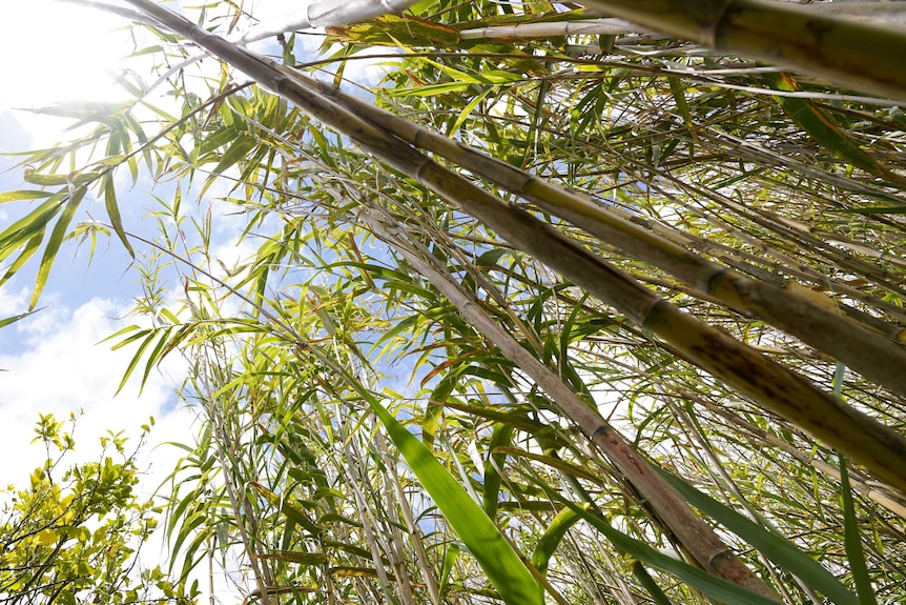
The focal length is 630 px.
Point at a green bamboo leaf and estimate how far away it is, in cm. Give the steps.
Position in the image: (56, 242)
Endpoints: (28, 307), (82, 185)
Apparent span = sqrt((82 - 28)^2 + (307 - 185)^2) = 133 px
True span ≈ 28.0 cm
Depth = focal length * true span / apparent span = 630 * 28.0 / 133 = 132.6 cm
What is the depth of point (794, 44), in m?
0.45
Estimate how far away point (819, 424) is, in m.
0.51
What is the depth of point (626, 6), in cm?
47.8
